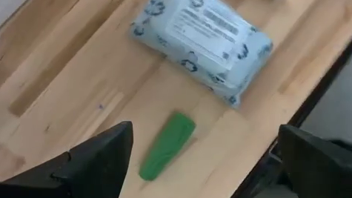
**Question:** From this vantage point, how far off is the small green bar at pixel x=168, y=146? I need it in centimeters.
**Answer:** 33.7 cm

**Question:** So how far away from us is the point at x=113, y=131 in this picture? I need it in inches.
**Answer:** 3.8 in

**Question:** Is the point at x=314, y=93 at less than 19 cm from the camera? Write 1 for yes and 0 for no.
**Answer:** 0

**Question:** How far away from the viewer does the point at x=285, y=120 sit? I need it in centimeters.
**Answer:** 39.0 cm

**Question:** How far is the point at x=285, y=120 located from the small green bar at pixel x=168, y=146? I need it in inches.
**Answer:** 8.0 in

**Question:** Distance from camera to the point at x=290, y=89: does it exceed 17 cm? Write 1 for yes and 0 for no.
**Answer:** 1

